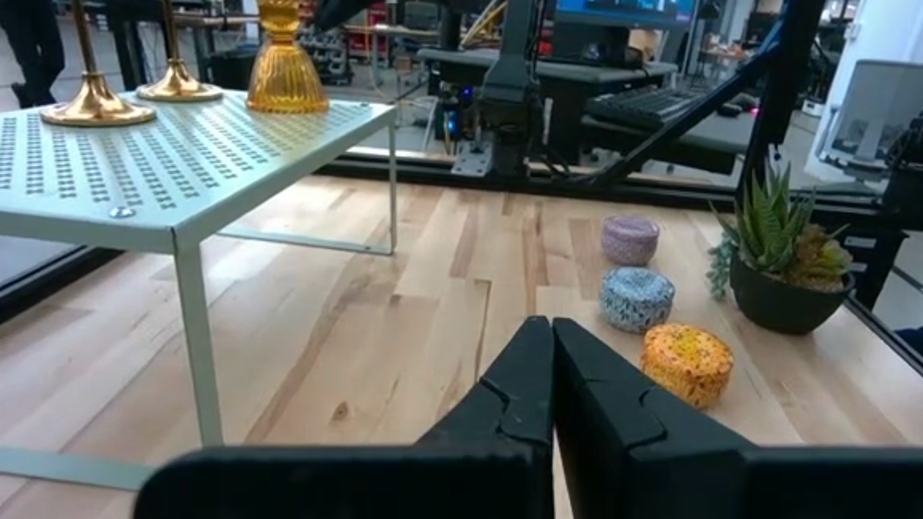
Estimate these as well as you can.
Query: If the gripper's shell got scuffed by the orange patterned puck, which side, right or left in the camera's view, would the scuff least likely be on?
[a] left
[b] right
Result: a
Query: If the gripper moved a little to the right in this view, would it get closer to the orange patterned puck?
[a] no
[b] yes
Result: b
